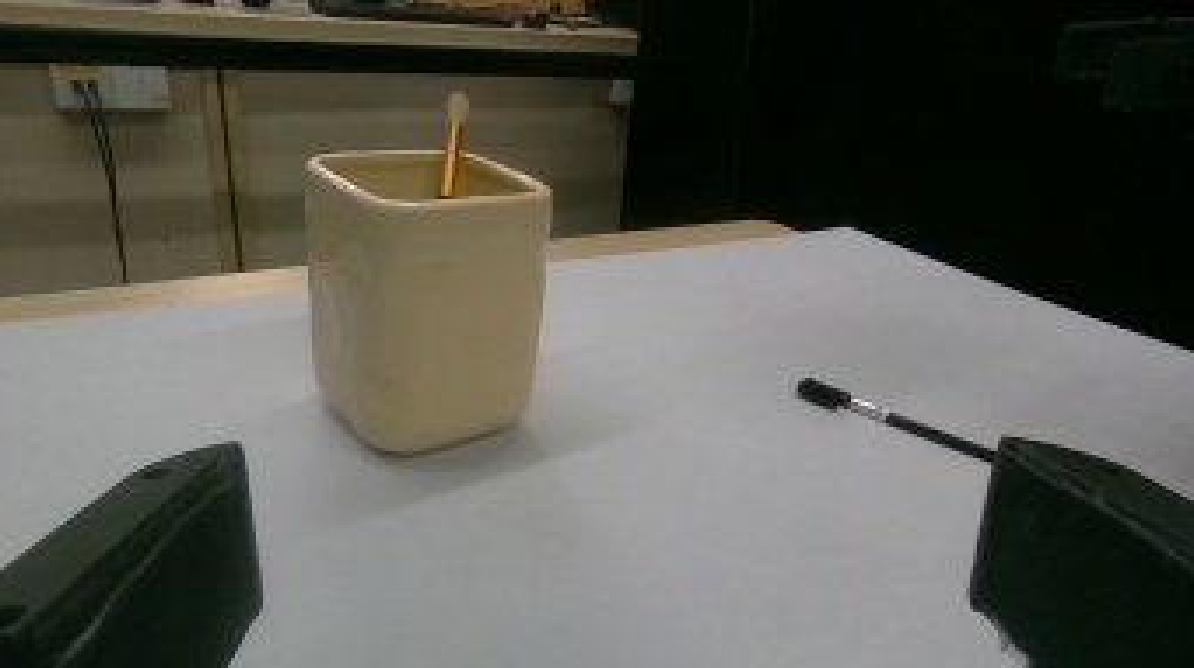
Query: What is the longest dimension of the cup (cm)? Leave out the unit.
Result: 13.6
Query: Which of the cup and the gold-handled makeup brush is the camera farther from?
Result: gold-handled makeup brush
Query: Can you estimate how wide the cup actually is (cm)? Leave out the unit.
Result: 9.4
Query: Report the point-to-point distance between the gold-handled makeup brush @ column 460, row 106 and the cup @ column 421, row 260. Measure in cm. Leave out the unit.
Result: 10.6
